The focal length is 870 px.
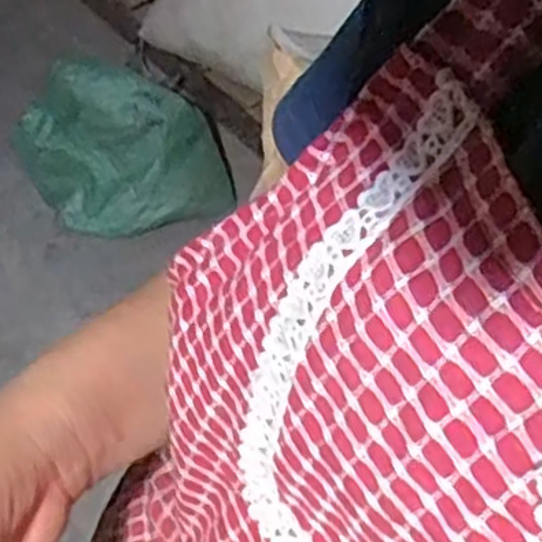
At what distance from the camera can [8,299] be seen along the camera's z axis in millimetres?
1555

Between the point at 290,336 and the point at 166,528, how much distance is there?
0.624 feet

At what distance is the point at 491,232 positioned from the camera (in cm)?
20.3

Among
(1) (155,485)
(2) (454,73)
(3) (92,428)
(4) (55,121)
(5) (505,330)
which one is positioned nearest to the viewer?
(5) (505,330)

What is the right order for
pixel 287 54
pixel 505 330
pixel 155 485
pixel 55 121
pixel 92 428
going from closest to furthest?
pixel 505 330, pixel 92 428, pixel 155 485, pixel 287 54, pixel 55 121

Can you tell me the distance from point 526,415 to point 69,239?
4.834 feet

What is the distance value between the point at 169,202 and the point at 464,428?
4.773 ft

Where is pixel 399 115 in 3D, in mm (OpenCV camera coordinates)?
(34, -42, 240)

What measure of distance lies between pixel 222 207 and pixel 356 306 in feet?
5.060

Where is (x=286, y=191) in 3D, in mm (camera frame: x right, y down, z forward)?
(4, -25, 277)

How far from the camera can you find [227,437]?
0.296 meters

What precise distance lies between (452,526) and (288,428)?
5.9 cm

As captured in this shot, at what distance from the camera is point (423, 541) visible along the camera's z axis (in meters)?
0.227

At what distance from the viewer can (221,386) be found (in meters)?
0.290

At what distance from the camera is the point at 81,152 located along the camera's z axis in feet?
5.236

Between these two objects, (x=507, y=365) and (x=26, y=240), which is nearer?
(x=507, y=365)

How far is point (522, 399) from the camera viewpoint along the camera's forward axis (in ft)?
0.656

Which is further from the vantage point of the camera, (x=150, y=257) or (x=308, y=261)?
(x=150, y=257)

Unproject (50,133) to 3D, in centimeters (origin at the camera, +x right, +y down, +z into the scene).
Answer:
(-40.5, -25.3, 156.5)

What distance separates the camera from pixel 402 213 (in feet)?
0.748

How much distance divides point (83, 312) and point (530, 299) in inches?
56.33

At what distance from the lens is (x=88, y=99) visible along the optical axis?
1.588 metres

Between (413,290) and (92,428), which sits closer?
(413,290)
